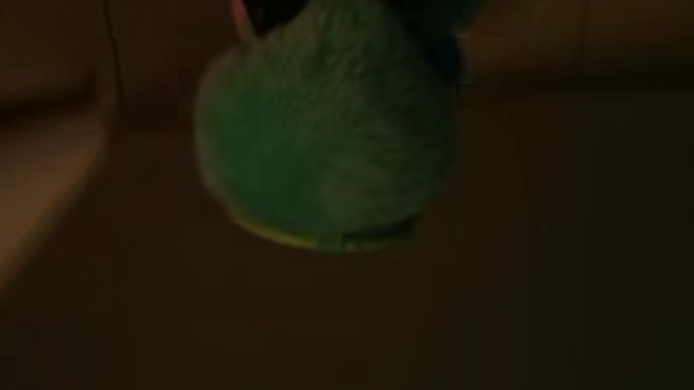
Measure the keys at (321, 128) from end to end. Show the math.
Actual size ≈ 4.0 cm
Edge pixels: (255, 40), (399, 232)
Size in the image = √((399 - 255)² + (232 - 40)²) = 240 px
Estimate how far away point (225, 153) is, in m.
0.100
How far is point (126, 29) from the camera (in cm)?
71.0
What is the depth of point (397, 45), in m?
0.080
